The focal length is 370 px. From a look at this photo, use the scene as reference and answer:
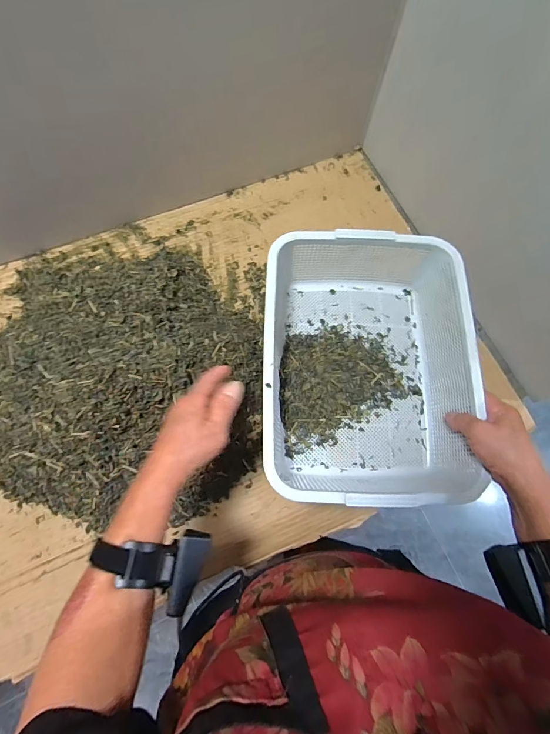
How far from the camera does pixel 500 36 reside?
0.450m

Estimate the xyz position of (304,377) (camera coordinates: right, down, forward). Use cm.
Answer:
(4.1, 1.5, 51.6)

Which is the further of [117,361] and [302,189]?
[302,189]

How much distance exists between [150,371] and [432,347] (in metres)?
0.413

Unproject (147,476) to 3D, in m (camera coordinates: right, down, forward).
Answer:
(-0.118, 0.101, 0.339)

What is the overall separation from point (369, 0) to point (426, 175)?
12.00 inches

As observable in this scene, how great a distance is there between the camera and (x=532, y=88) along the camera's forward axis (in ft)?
1.417

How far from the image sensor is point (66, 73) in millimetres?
626

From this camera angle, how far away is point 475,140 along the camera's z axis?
1.786 ft

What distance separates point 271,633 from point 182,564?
0.428ft

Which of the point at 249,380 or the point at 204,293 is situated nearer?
the point at 249,380

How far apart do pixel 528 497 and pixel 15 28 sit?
38.02 inches

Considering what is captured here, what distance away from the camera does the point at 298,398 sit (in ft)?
1.682

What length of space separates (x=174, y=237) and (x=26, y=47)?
1.179 ft

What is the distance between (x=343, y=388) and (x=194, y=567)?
0.293 metres

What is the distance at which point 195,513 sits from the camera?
533 millimetres

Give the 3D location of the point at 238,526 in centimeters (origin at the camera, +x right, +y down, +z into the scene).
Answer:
(-5.4, 23.2, 53.4)

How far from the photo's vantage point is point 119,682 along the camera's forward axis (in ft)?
0.940

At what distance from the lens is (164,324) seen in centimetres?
53.4

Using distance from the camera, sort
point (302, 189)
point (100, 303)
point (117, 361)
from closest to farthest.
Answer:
1. point (117, 361)
2. point (100, 303)
3. point (302, 189)

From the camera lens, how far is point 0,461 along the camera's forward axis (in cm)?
50.2

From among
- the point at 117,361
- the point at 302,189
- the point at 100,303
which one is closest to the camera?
the point at 117,361

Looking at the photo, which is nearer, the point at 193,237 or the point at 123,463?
the point at 123,463
